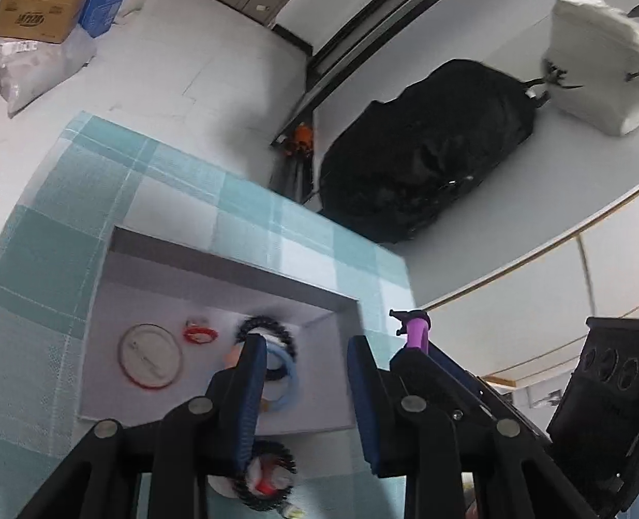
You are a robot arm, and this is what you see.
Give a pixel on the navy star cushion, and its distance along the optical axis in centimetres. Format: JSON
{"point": null, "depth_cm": null}

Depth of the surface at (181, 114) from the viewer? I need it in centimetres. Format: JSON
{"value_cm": 89.9}

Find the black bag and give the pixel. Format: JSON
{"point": [424, 148]}

